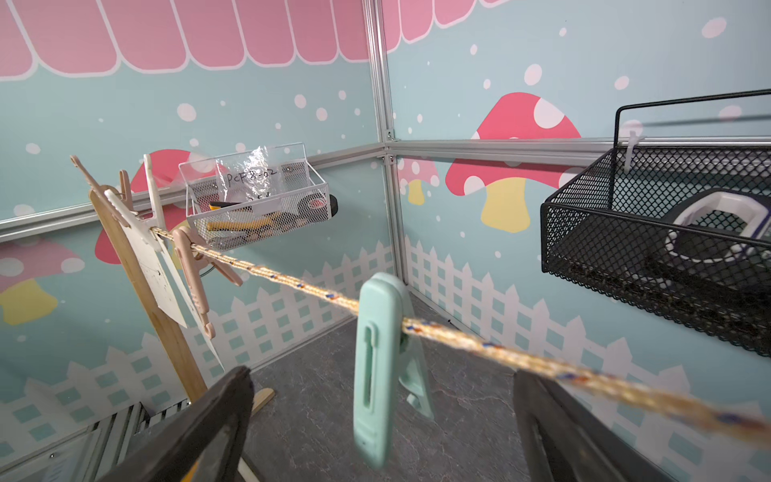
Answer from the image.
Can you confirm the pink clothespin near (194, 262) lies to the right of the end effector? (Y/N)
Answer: N
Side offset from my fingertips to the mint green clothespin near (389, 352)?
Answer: 0.3 cm right
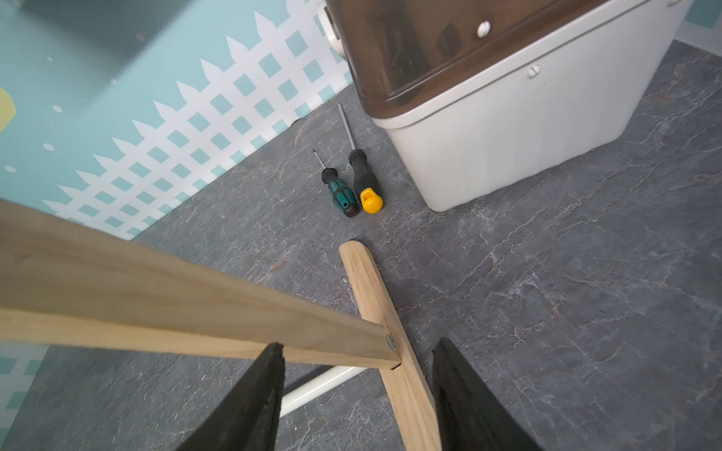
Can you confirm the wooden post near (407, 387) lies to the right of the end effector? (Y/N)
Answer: Y
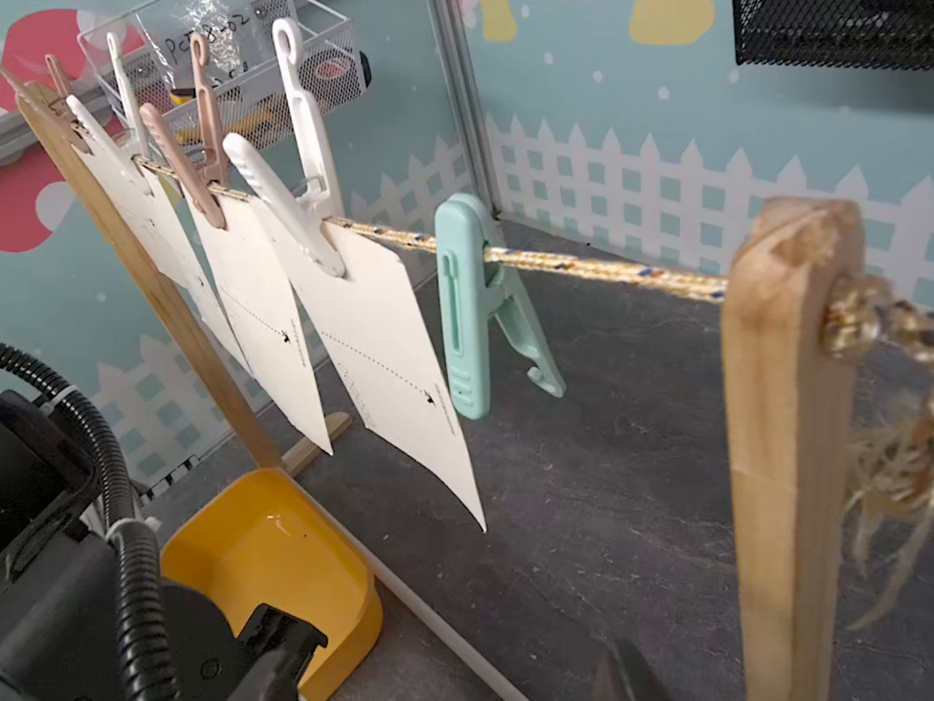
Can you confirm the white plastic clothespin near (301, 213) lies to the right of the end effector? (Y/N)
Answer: N
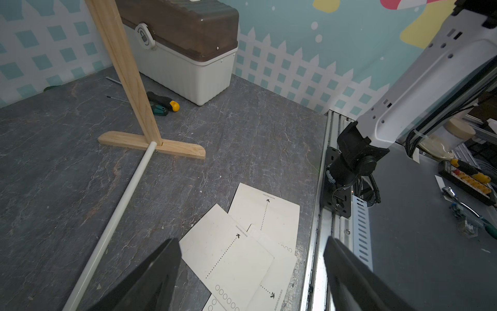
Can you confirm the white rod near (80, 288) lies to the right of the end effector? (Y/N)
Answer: N
